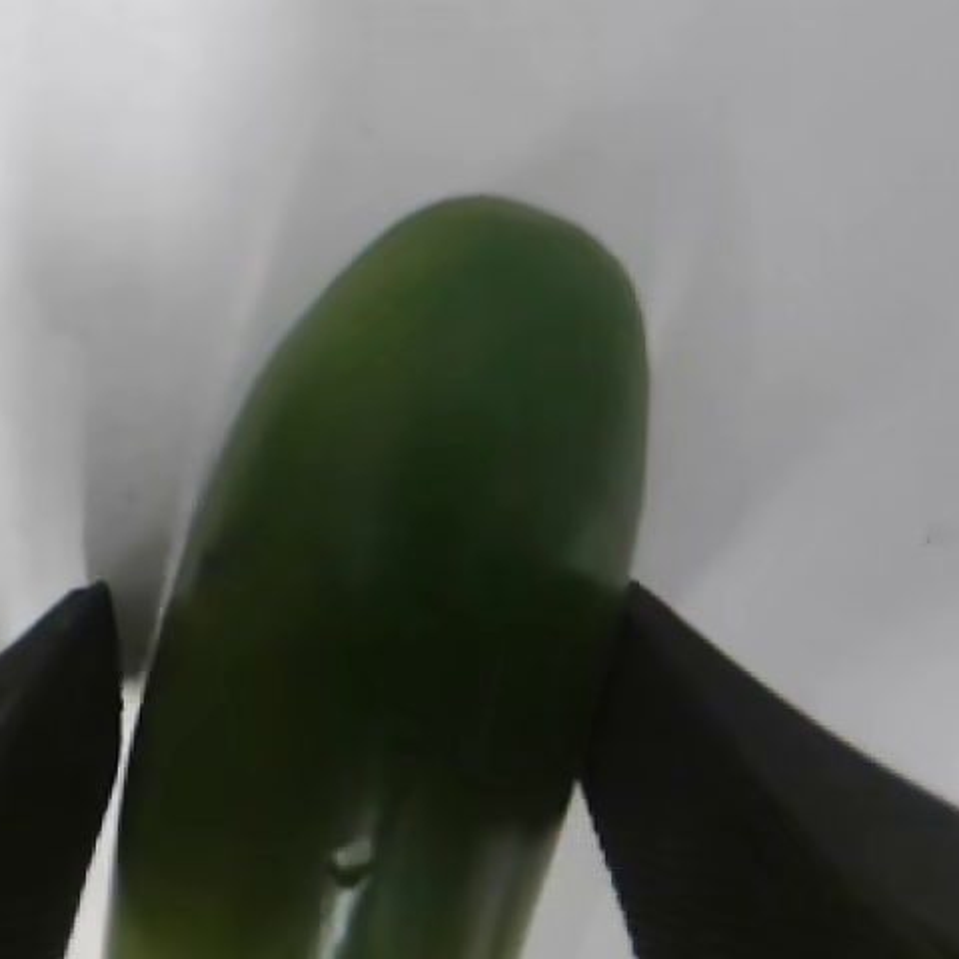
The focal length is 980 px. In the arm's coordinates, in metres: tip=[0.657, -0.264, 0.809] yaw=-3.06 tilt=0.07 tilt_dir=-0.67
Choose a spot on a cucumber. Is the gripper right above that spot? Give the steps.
Cucumber: pixel (402, 602)
Going straight down, the gripper lands at: (346, 649)
Offset right in the image ≈ 0.007 m
Offset up in the image ≈ 0.019 m
Image right, in the arm's axes = (cos(yaw), sin(yaw)) = (cos(-3.06), sin(-3.06)) = (-0.997, -0.082)
Image up, in the arm's axes = (-sin(yaw), cos(yaw)) = (0.082, -0.997)
Move = offset right × image right + offset up × image up = 0.007 × (-0.997, -0.082) + 0.019 × (0.082, -0.997) = (-0.005, -0.020) m
Goal = tip + move = (0.657, -0.264) + (-0.005, -0.020) = (0.652, -0.284) m
Length of the move = √((-0.005)² + (-0.020)²) = 0.021 m
Lined up (within 0.02 m)? 0.021 ≥ 0.02, so no
